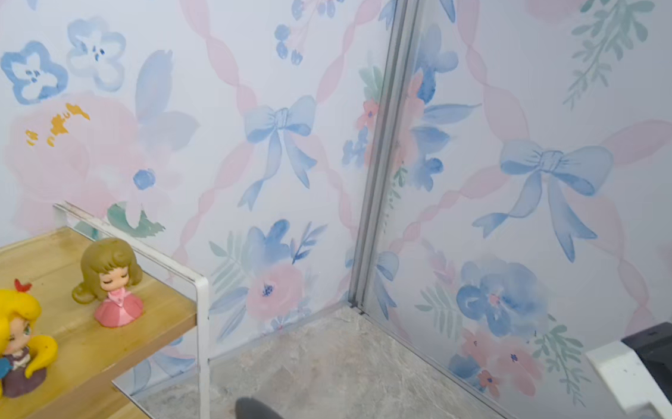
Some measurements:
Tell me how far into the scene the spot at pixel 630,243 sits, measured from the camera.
611 mm
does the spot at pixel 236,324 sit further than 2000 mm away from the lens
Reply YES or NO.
NO
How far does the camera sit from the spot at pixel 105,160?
482 mm
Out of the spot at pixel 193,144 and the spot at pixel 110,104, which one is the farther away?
the spot at pixel 193,144
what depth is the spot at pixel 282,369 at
694 mm
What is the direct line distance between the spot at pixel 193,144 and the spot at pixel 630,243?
608 mm
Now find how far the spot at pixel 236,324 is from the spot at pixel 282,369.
121 mm
